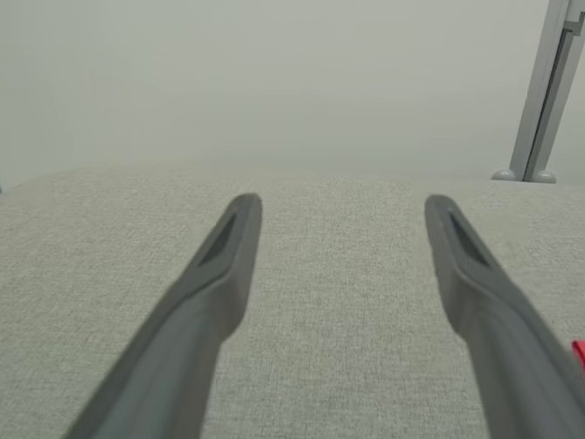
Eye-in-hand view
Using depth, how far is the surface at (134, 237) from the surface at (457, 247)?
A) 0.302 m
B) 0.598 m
A) 0.302 m
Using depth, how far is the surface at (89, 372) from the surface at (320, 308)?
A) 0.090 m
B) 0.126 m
B) 0.126 m
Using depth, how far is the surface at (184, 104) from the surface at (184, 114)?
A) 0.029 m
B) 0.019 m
B) 0.019 m
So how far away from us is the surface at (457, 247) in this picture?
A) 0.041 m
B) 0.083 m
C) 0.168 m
B) 0.083 m
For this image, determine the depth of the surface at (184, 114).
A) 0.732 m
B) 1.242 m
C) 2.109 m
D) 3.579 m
A) 0.732 m
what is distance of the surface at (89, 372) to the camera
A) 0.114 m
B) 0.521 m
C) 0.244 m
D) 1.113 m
C) 0.244 m
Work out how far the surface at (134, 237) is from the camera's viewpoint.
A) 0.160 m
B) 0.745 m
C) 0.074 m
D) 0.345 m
D) 0.345 m
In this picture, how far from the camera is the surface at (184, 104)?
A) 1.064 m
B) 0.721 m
B) 0.721 m
